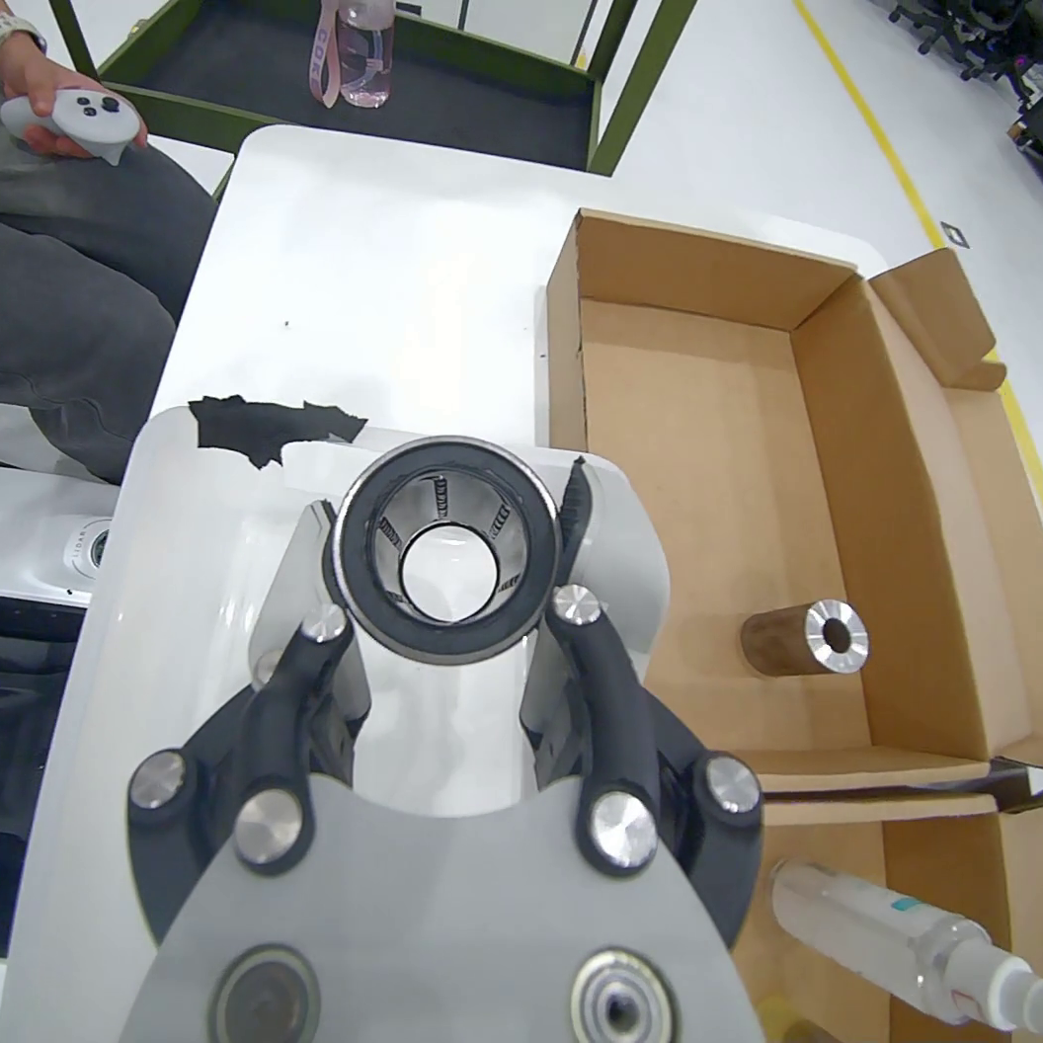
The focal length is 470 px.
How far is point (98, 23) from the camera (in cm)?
130.4
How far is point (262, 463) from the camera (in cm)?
20.4
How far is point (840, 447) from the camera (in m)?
0.317
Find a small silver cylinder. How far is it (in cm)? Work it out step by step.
Location: (819, 635)
Opposite edges: (803, 605), (806, 674)
Apparent size = √((806 − 803)² + (674 − 605)²) = 69 px
Actual size ≈ 3.7 cm
Distance = focal length × actual size / apparent size = 470 × 3.7 / 69 = 25.2 cm
